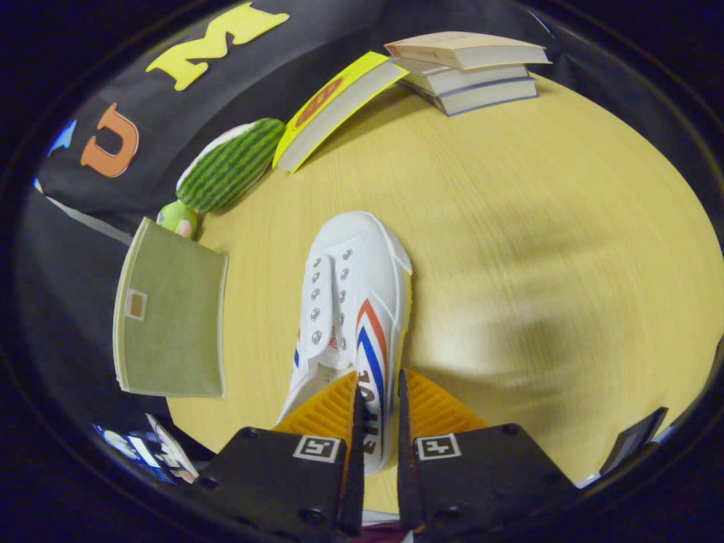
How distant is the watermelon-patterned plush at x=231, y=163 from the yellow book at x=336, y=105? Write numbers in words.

twenty-four centimetres

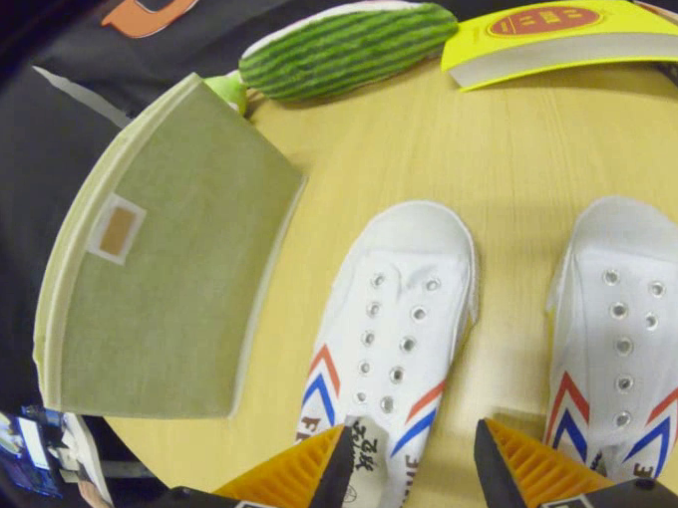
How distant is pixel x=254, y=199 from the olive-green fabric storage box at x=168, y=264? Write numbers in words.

ten centimetres

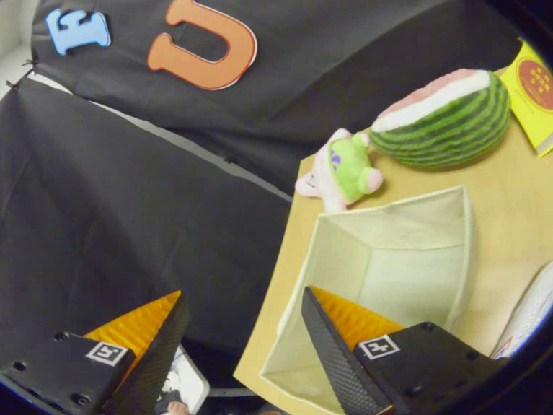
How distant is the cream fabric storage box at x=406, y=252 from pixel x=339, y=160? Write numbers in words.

twenty-three centimetres

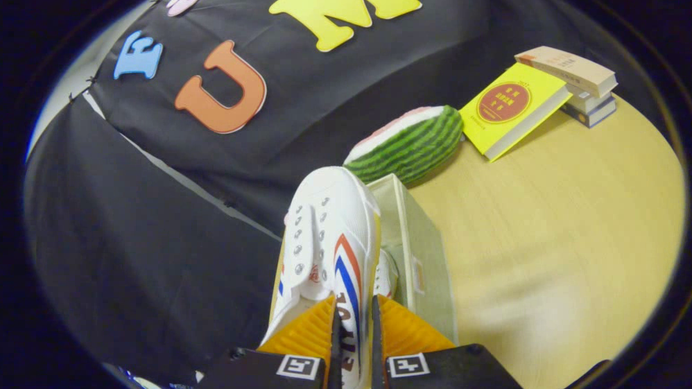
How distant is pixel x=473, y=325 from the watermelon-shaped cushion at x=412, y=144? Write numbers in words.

thirty-eight centimetres

